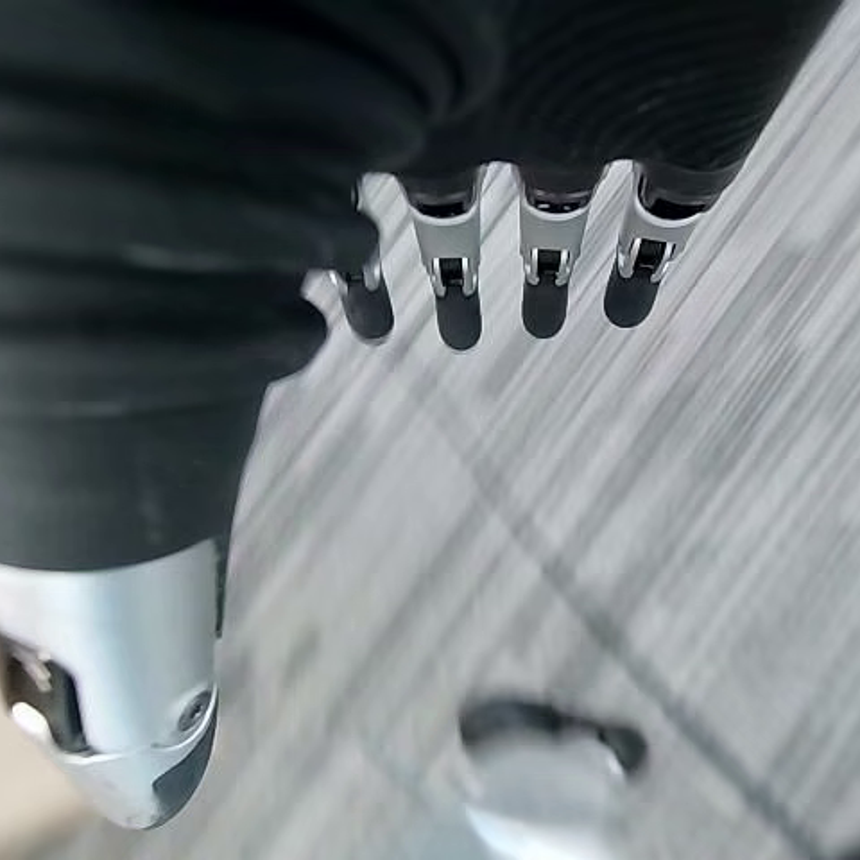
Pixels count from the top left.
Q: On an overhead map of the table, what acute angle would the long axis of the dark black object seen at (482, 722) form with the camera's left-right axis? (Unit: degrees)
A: approximately 5°
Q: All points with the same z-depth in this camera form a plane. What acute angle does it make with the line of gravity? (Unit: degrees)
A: approximately 71°
